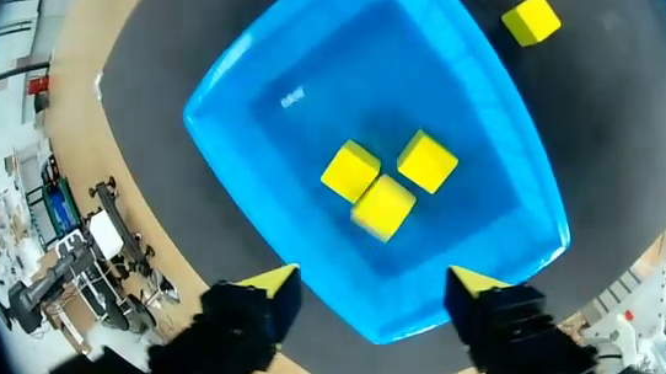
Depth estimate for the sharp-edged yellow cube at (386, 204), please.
That's 0.174 metres.
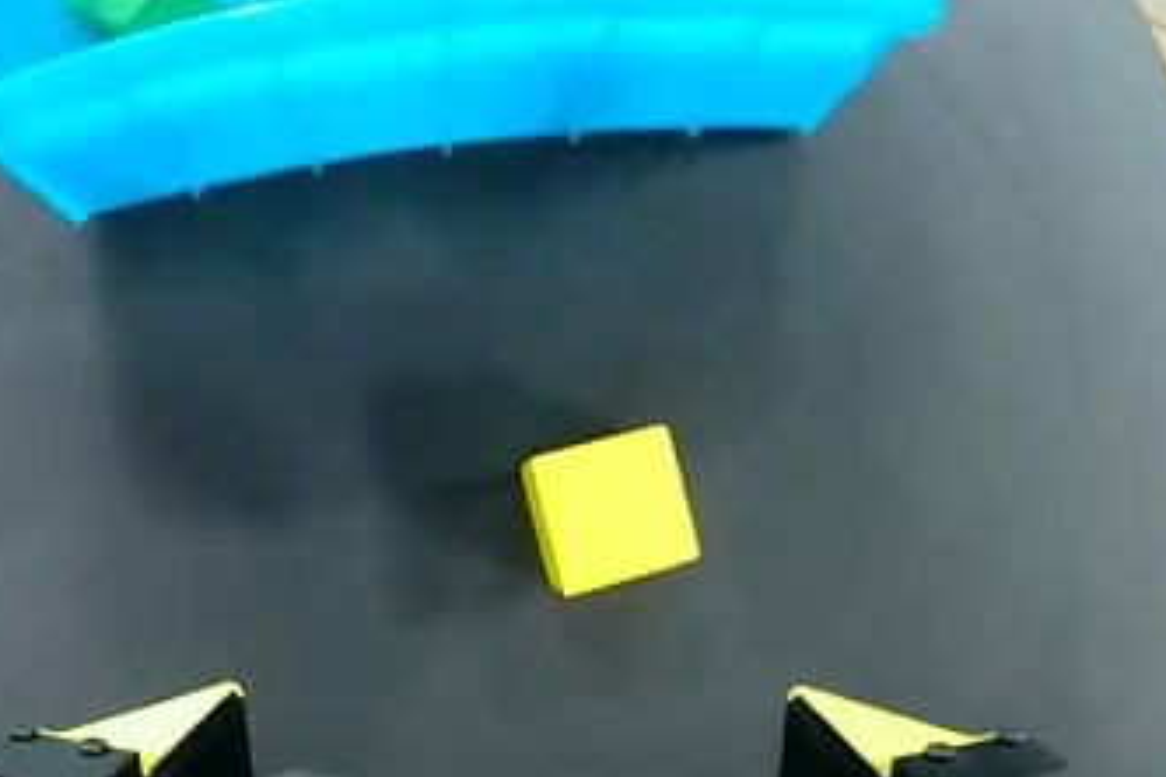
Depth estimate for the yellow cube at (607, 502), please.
That's 0.152 metres.
